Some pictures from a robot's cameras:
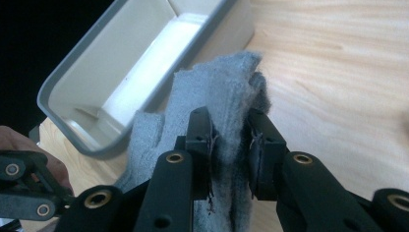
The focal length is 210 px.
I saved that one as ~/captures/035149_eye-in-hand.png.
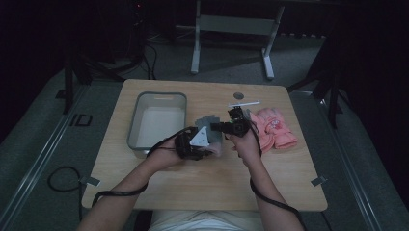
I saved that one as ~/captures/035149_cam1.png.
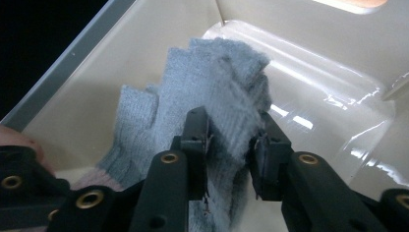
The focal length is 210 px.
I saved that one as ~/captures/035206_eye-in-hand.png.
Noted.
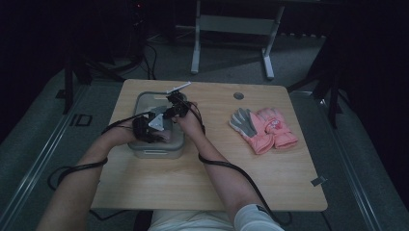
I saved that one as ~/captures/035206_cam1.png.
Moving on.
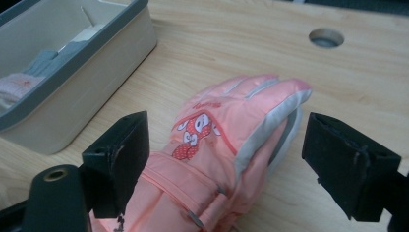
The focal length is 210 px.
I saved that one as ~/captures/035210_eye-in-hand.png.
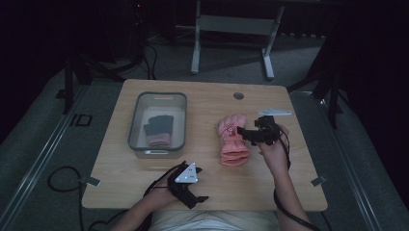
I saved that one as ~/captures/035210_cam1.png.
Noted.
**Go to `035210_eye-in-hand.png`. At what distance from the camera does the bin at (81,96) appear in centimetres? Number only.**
26.1

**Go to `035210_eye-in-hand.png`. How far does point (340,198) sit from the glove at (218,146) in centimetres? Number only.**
8.5

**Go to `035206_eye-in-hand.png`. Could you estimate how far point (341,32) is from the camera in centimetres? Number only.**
14.2

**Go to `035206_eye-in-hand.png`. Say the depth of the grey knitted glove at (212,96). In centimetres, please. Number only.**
10.0

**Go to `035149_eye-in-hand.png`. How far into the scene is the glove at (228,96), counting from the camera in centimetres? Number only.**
9.0

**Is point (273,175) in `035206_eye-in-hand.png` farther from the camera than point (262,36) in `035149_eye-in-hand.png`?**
Nope.

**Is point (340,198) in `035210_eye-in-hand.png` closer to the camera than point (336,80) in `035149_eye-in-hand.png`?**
Yep.

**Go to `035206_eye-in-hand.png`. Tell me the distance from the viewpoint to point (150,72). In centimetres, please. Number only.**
19.4

